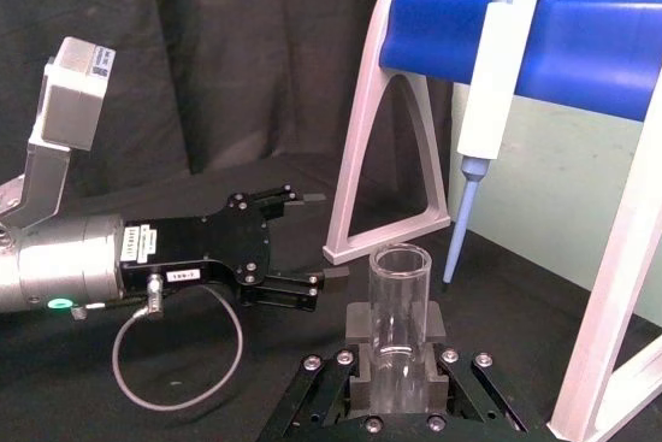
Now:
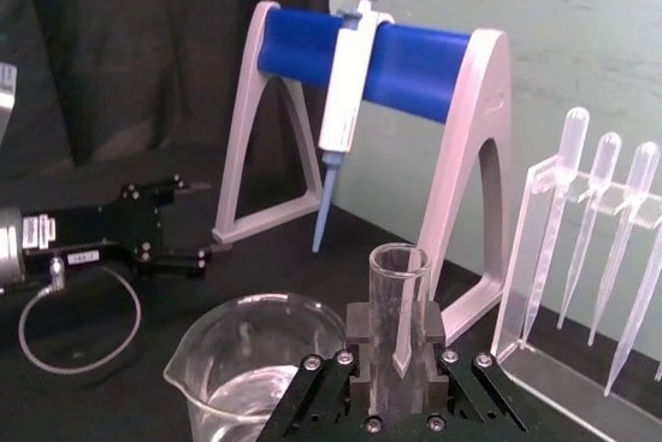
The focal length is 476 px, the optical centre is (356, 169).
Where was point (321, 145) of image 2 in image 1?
[461, 150]
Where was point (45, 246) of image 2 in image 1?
[143, 260]
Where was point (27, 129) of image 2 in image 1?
[148, 136]
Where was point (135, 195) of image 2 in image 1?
[242, 206]
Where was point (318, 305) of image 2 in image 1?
hidden
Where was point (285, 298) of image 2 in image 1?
hidden
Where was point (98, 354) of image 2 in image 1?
[197, 384]
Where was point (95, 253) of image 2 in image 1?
[196, 271]
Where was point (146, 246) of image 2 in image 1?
[251, 266]
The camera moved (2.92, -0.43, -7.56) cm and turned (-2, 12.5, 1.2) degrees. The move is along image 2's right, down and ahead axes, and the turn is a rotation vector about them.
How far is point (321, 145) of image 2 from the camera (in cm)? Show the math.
Match in image 1: (461, 150)
Lens distortion: small
Without the rotation = (461, 150) rotated by (2, -12.5, -1.2) degrees = (355, 133)
Disparity in x = 355 - 321 = 34 px
Pixels from centre = 355 - 356 = -1 px
Depth = (focal length * move right - pixels from centre * move ahead) / disparity = (476 * 2.92 - (-1) * (-7.56)) / 34 = (1389.92 - 7.56) / 34 = 1382.36 / 34 = 40.7 cm
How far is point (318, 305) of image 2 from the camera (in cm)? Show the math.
Match in image 1: hidden, so can't triangulate
Depth by eye ~ 29.4 cm
